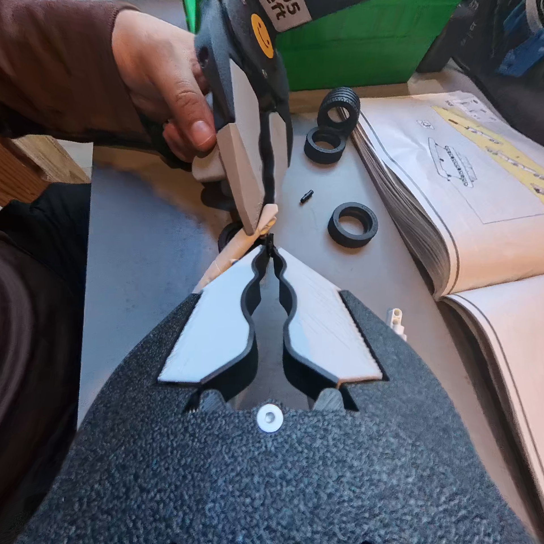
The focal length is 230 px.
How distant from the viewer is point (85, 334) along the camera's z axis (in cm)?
16.6

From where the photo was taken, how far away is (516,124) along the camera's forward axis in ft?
0.95

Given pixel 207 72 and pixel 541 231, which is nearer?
pixel 207 72

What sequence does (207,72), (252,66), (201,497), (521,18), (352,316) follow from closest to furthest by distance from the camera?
(201,497) < (352,316) < (207,72) < (252,66) < (521,18)

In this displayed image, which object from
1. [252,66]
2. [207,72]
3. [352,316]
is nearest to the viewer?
[352,316]

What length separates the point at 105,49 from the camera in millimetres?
165

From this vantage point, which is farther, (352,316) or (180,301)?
(180,301)

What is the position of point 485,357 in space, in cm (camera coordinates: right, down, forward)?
(15.2, 6.1, 16.3)

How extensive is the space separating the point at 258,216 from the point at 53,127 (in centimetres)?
22.7

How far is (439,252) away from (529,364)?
9.5cm

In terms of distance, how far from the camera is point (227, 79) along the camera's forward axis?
0.13 metres

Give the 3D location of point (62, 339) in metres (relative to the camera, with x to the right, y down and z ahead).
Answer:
(-0.222, 0.071, 0.241)

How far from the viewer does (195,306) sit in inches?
3.47

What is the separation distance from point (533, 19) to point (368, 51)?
187mm

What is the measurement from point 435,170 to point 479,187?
1.54 inches

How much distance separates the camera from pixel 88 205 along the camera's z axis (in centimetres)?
33.4

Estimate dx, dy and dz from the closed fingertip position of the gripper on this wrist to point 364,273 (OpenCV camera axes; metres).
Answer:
(0.082, 0.015, 0.049)

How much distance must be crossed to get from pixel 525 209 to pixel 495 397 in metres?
0.15

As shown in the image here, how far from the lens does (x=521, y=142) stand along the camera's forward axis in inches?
9.83

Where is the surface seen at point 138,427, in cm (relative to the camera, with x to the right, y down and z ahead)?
(-3.1, 3.6, 5.3)

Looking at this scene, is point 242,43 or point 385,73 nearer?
point 242,43

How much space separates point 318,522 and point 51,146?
104.0 centimetres

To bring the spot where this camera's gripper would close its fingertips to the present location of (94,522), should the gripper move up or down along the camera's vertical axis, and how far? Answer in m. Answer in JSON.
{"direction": "down", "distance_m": 0.056}

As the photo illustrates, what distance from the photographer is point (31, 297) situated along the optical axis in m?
0.22

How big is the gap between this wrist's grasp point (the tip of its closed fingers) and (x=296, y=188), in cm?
11.1

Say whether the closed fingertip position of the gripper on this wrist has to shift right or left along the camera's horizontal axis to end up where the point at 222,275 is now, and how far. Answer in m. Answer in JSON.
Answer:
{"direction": "left", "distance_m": 0.023}

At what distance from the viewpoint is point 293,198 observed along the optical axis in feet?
0.75
